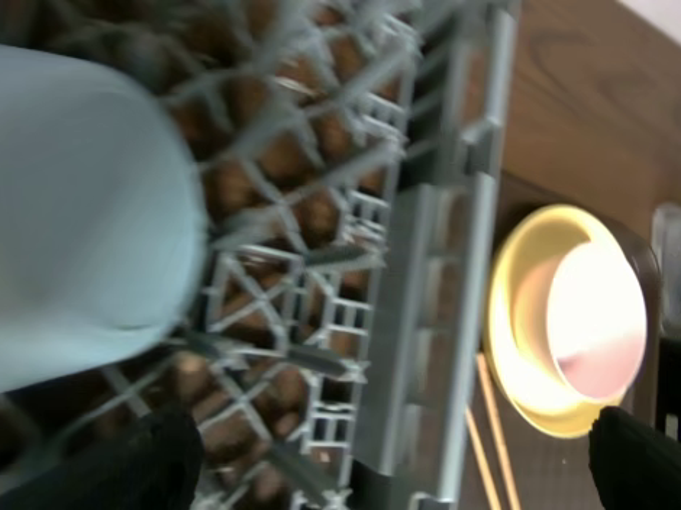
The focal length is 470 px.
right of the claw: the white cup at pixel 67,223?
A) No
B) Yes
A
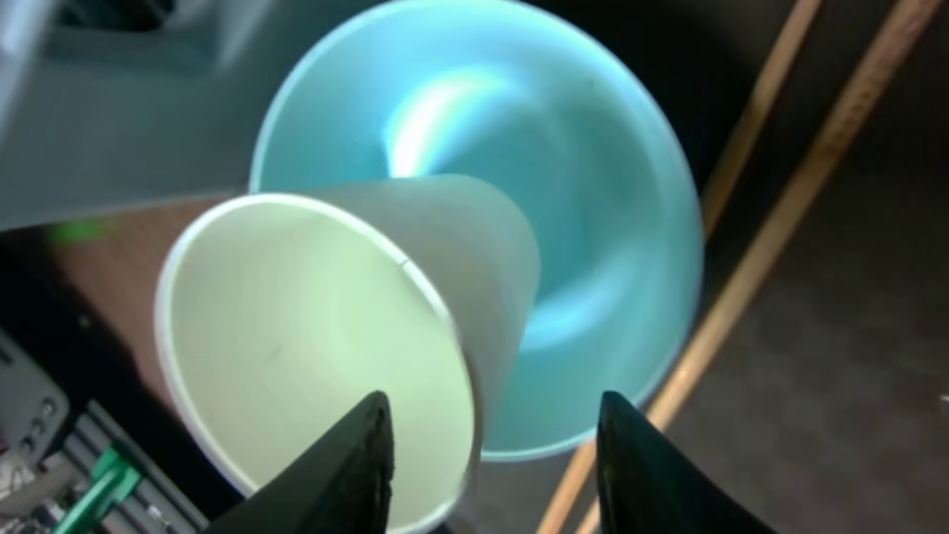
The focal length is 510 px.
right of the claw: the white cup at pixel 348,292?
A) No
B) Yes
A
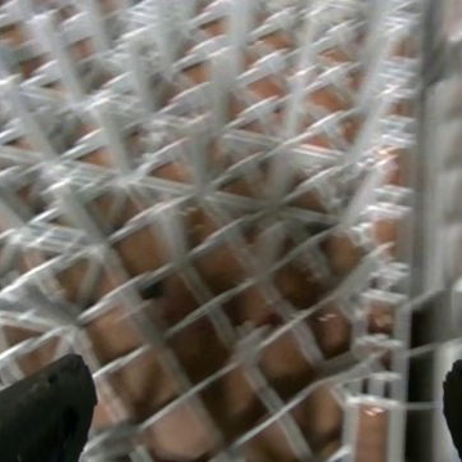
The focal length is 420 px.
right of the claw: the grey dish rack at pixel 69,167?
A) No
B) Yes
A
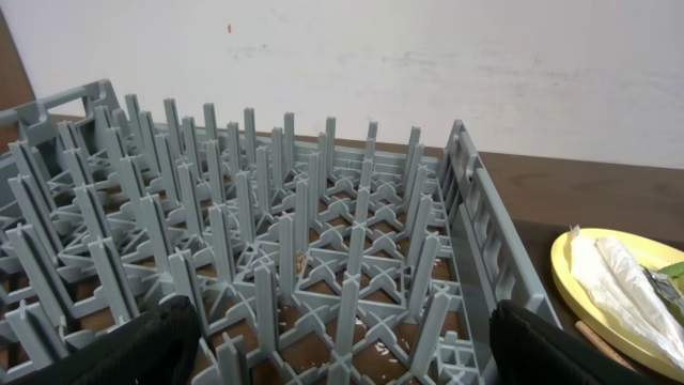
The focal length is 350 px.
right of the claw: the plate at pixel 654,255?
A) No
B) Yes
B
